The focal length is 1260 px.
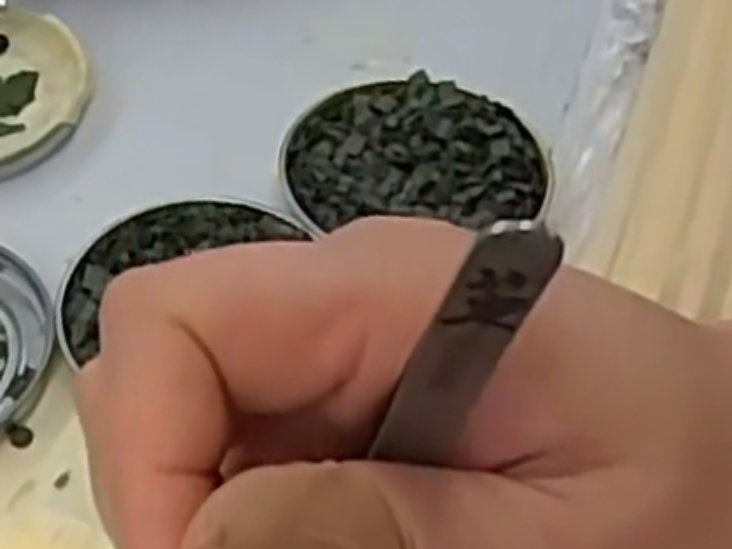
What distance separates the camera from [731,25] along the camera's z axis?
17.51 inches

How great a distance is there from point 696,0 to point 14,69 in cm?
23.5

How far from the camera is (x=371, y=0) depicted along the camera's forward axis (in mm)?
448

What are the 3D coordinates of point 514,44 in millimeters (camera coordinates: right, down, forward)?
(49, -77, 435)

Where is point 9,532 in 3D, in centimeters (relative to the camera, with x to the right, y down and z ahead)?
(-7.9, 5.7, 27.2)

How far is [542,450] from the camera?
0.18 metres

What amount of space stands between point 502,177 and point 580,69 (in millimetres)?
70

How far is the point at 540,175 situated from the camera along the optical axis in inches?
15.18

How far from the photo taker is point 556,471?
177 millimetres

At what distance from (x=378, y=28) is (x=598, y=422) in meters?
0.28

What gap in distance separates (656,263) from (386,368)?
0.709 feet

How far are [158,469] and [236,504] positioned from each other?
1.3 centimetres

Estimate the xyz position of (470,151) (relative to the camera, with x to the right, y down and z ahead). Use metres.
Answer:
(0.031, -0.037, 0.387)

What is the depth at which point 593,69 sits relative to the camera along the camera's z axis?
433mm

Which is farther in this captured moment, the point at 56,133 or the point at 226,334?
the point at 56,133

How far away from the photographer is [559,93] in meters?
0.42

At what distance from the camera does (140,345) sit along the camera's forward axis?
0.16 m

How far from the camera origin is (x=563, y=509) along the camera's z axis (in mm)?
173

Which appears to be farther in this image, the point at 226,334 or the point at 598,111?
the point at 598,111

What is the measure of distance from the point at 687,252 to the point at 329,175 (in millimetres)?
104
